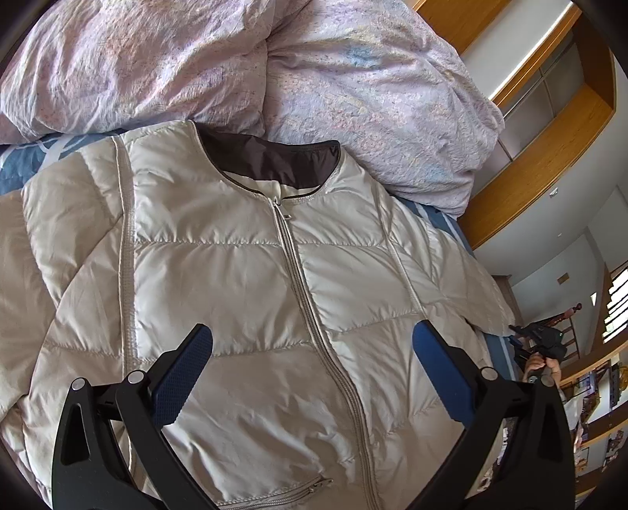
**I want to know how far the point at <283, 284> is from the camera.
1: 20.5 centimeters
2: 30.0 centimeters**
1

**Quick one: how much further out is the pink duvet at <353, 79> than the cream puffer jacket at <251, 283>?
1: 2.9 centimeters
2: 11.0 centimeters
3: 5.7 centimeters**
2

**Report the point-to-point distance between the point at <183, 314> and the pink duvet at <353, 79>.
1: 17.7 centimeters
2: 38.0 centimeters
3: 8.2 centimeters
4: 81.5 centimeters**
2

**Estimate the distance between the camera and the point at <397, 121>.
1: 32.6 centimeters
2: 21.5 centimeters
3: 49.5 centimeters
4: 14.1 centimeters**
1

